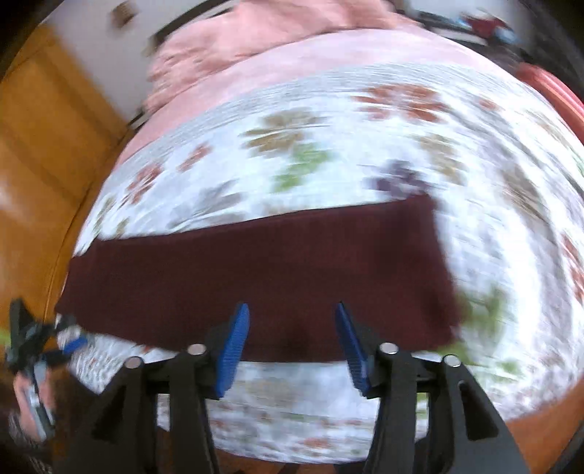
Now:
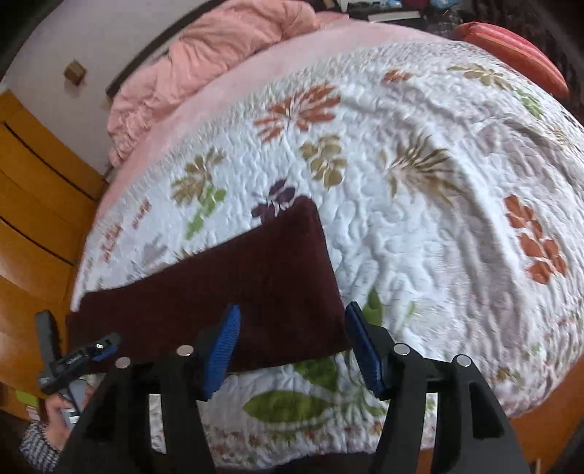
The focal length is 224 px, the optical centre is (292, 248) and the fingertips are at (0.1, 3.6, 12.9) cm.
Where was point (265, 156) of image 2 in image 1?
[372, 134]
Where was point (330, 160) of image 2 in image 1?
[445, 159]
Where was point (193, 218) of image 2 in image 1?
[281, 174]
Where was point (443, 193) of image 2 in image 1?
[532, 217]
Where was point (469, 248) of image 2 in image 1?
[548, 264]
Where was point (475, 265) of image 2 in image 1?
[550, 277]
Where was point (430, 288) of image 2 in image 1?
[529, 288]
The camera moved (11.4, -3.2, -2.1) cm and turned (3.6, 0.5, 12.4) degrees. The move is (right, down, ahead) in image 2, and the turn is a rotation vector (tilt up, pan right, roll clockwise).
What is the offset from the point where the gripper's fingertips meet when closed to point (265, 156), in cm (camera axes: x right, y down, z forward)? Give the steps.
In image 1: (372, 134)
Lens distortion: too large to triangulate
Estimated depth ≈ 29.3 cm
Right of the camera ≈ -3.8 cm
Down from the camera ≈ -12.8 cm
From the fingertips = (right, down, depth) − fingertips = (-3.8, -12.8, 29.3) − (0.1, 3.6, 12.9) = (-3.9, -16.4, 16.4) cm
Between the fingers? no
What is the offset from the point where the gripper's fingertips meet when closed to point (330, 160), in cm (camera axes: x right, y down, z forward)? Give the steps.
In image 1: (445, 159)
Lens distortion: too large to triangulate
Estimated depth ≈ 23.4 cm
Right of the camera ≈ 4.2 cm
Down from the camera ≈ -9.8 cm
From the fingertips = (right, down, depth) − fingertips = (4.2, -9.8, 23.4) − (0.1, 3.6, 12.9) = (4.1, -13.4, 10.5) cm
Between the fingers? no
